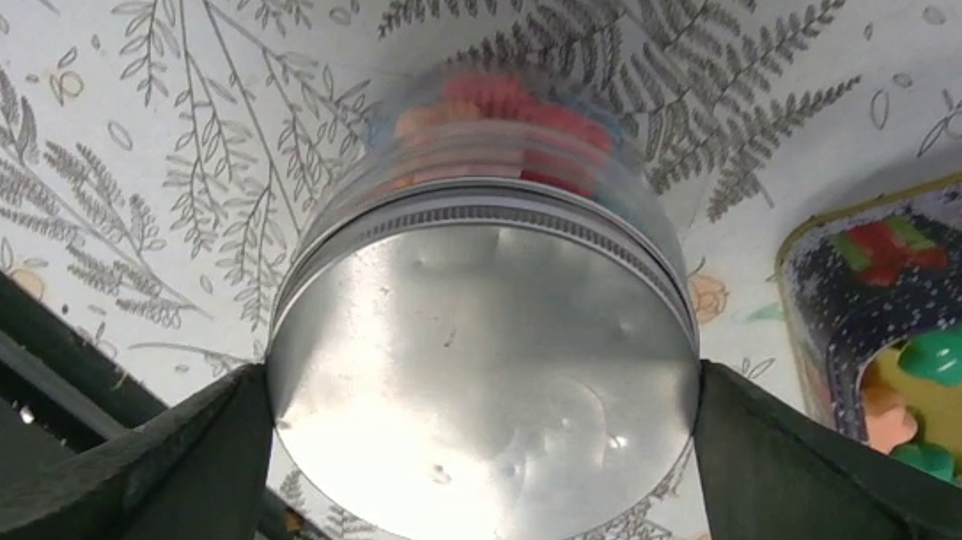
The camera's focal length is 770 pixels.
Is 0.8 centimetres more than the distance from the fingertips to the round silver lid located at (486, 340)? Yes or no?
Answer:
No.
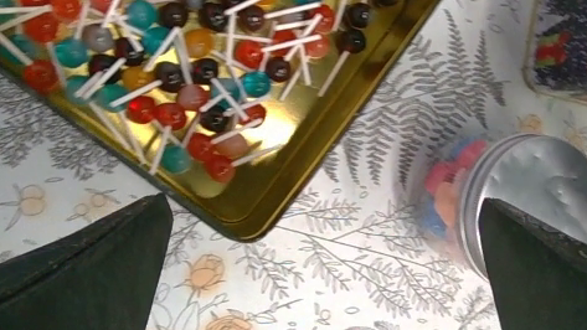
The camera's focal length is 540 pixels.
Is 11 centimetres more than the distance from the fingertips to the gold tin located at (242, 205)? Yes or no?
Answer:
No.
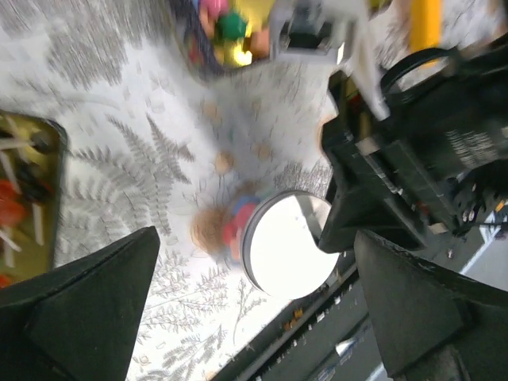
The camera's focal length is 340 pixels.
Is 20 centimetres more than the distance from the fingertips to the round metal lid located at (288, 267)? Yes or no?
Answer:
Yes.
